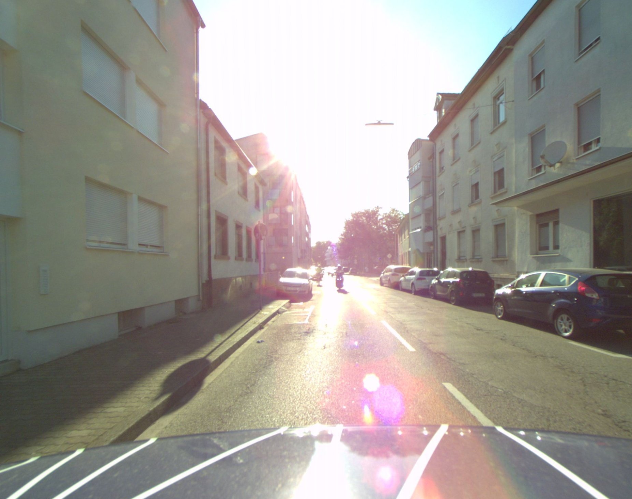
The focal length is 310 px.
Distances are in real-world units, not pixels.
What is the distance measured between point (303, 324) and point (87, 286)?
510cm

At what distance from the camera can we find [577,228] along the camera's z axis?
383 inches

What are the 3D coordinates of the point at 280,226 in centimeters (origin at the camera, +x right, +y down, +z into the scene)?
(-424, -273, 3985)

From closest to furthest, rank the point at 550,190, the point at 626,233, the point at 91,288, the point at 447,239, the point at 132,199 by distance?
the point at 91,288, the point at 132,199, the point at 626,233, the point at 550,190, the point at 447,239

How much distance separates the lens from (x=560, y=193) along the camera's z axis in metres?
9.46

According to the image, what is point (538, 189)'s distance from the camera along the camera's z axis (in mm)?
11751

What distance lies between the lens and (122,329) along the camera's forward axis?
23.9 feet

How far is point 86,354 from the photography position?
19.1 ft

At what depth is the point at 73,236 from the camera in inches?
224

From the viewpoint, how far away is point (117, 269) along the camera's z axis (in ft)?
22.1

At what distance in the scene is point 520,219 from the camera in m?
12.8

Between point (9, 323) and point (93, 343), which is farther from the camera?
point (93, 343)

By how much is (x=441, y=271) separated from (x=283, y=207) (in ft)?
69.8

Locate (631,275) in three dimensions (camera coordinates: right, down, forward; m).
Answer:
(9.04, 0.74, 8.11)

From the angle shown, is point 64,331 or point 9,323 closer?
point 9,323

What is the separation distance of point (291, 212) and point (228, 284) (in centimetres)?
2528

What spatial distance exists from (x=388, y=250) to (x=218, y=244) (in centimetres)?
5302

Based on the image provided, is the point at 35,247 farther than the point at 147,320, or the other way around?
the point at 147,320

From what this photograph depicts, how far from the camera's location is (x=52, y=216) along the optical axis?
5308 millimetres

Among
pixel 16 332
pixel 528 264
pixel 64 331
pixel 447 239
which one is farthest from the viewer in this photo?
pixel 447 239

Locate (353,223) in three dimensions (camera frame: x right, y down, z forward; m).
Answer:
(10.07, -6.36, 79.30)

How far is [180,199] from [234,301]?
5.81 m

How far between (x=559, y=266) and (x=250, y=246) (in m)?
14.2
